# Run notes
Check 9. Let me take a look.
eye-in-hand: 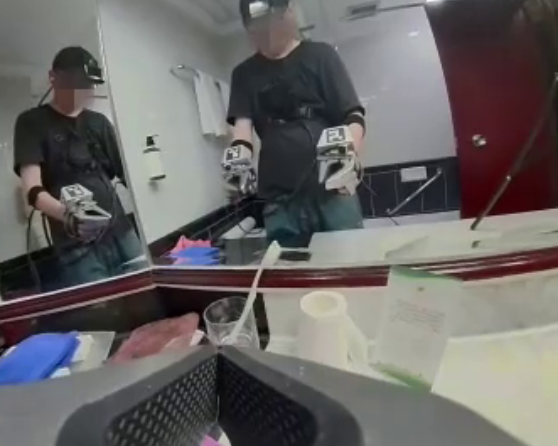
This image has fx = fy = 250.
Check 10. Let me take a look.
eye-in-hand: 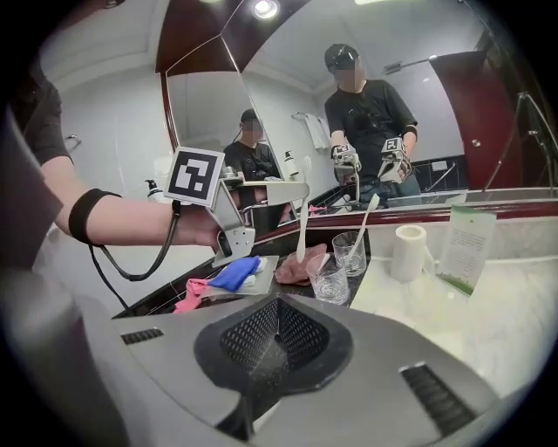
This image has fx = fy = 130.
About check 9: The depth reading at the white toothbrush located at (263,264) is 15.0 inches.
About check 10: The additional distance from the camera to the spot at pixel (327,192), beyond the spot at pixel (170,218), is 41.5 inches.
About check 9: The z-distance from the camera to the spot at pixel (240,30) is 61.7 inches.
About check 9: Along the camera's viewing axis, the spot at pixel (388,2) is 60.6 inches out.
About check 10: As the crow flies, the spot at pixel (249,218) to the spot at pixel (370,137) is 34.6 inches.
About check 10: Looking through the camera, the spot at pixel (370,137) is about 23.9 inches away.
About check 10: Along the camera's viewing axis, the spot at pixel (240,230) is 6.7 inches out.
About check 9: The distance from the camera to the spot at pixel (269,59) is 34.4 inches.
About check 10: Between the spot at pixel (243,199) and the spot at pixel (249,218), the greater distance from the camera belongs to the spot at pixel (249,218).
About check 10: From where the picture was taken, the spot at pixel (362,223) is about 11.0 inches away.
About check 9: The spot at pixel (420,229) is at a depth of 32.6 inches.
